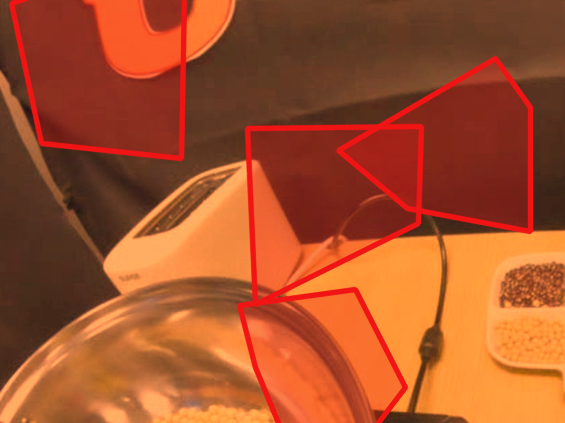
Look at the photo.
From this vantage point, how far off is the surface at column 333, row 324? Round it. ~0.46m
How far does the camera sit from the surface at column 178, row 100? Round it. ~0.70m
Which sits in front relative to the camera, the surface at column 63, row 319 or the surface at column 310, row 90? the surface at column 310, row 90
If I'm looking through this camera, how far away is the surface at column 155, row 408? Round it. ~0.26m
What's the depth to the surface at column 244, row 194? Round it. ~0.51m
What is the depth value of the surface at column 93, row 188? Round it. ~0.86m
